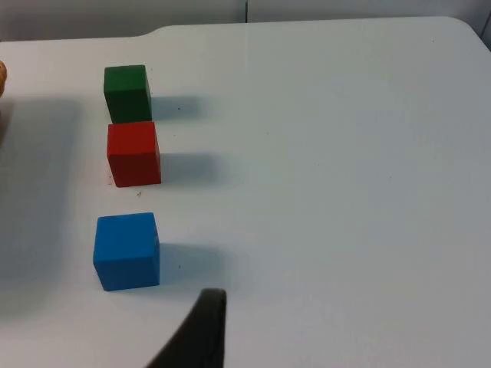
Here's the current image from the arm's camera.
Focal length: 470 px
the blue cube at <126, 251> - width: 5 centimetres
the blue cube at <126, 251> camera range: 40 centimetres
